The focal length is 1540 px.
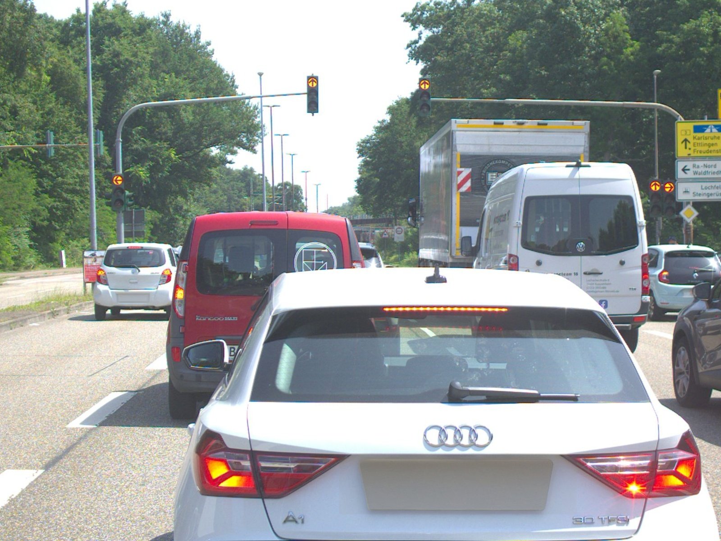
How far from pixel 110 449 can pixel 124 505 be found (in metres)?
2.32

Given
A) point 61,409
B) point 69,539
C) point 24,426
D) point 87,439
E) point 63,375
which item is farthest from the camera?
point 63,375

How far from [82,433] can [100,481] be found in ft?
8.01

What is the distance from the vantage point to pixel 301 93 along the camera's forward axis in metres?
47.5

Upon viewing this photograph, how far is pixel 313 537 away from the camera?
14.6 feet

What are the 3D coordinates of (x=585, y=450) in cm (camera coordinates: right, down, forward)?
(65, 52, 446)

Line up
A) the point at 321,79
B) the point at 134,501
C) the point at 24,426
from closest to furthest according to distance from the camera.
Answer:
the point at 134,501, the point at 24,426, the point at 321,79

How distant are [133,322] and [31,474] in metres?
18.7

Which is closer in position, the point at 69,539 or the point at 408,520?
the point at 408,520

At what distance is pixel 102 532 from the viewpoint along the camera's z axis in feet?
26.7

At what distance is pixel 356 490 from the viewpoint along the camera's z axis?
4477 millimetres

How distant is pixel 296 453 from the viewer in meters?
4.48

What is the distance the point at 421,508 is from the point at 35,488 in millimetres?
5586

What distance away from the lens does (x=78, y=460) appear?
10.8 metres

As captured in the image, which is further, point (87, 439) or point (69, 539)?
point (87, 439)

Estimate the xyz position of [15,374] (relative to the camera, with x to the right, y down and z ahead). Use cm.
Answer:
(-395, 119, 1768)

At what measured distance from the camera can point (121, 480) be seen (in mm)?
9852

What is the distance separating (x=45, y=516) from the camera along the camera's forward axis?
28.2ft

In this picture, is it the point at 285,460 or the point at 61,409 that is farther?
the point at 61,409

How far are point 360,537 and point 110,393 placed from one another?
1127 centimetres

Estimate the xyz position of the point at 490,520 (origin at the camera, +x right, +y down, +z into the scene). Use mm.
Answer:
(375, 716, 4465)

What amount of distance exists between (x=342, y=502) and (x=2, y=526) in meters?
4.28

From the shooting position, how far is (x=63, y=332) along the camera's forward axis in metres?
25.5
